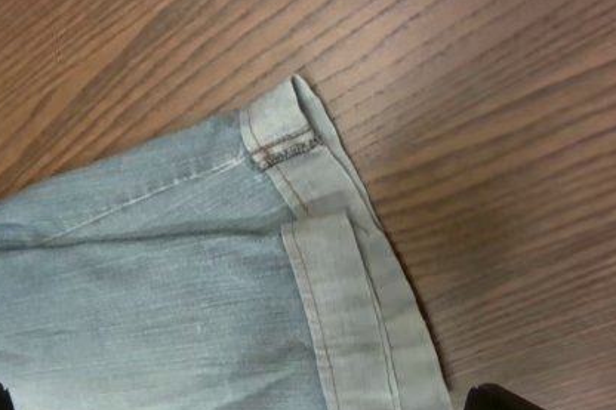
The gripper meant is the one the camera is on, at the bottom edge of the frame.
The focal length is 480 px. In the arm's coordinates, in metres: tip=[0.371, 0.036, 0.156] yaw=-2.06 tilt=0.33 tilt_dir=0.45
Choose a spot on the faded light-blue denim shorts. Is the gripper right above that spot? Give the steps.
Faded light-blue denim shorts: pixel (173, 293)
Going straight down, the gripper lands at: (321, 235)
Offset right in the image ≈ -0.086 m
Offset up in the image ≈ -0.046 m
Image right, in the arm's axes = (cos(yaw), sin(yaw)) = (cos(-2.06), sin(-2.06)) = (-0.470, -0.883)
Image up, in the arm's axes = (-sin(yaw), cos(yaw)) = (0.883, -0.470)
Move = offset right × image right + offset up × image up = -0.086 × (-0.470, -0.883) + (-0.046) × (0.883, -0.470) = (0.000, 0.098) m
New position = tip + move = (0.371, 0.036) + (0.000, 0.098) = (0.371, 0.134) m
Length of the move = √(0.000² + 0.098²) = 0.098 m
Lined up (within 0.02 m)? 0.098 ≥ 0.02, so no
